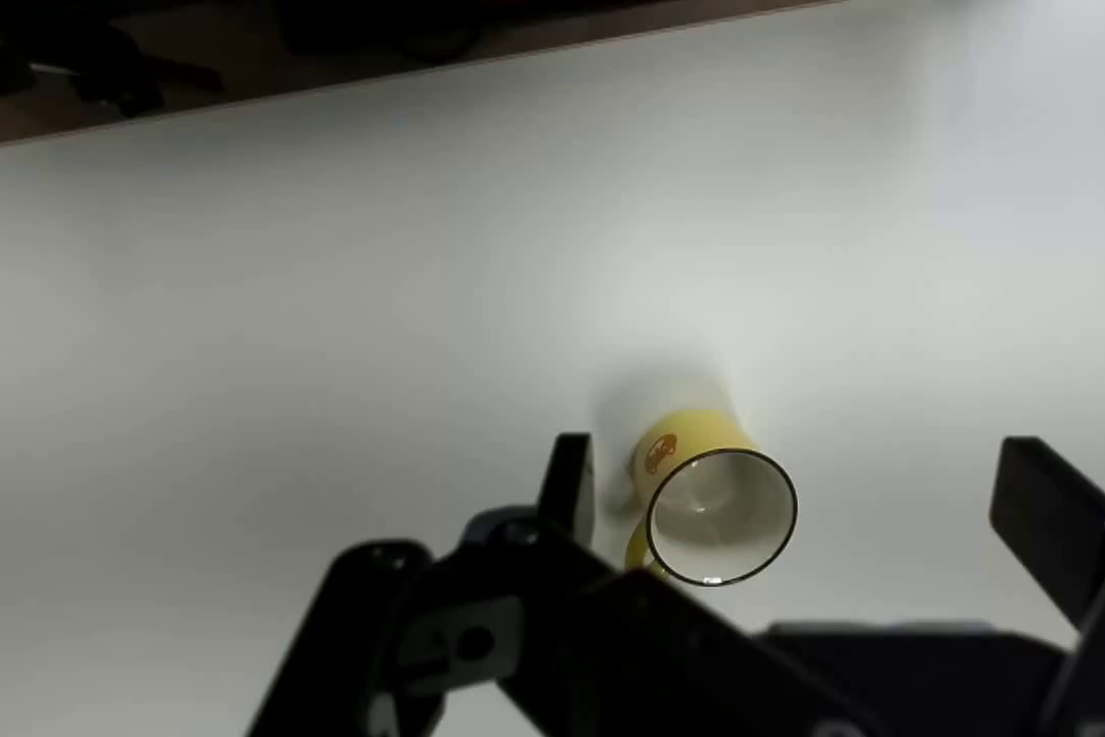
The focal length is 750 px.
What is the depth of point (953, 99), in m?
0.496
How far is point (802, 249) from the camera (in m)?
0.509
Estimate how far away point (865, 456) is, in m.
0.572
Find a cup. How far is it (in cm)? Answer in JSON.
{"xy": [715, 489], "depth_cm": 54.6}
